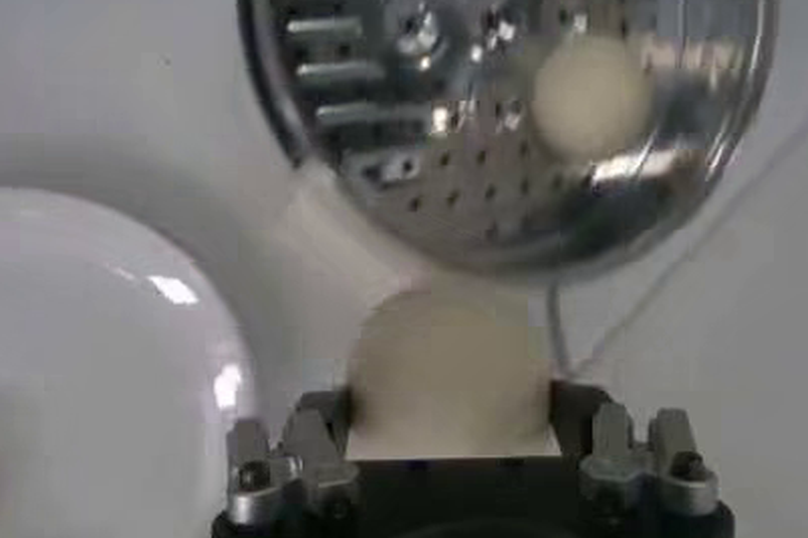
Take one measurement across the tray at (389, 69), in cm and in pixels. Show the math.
Actual size ≈ 28.8 cm
Edge pixels: (252, 76), (766, 76)
Size in the image = 766 - 252 = 514 px
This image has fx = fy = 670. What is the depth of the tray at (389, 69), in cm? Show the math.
Distance = focal length · actual size / size in the image = 670 · 28.8 / 514 = 37.5 cm
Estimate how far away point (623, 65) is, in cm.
38.7
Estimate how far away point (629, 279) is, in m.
0.630
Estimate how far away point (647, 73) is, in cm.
43.0
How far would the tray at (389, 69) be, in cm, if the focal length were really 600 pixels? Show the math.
Distance = focal length · actual size / size in the image = 600 · 28.8 / 514 = 33.6 cm
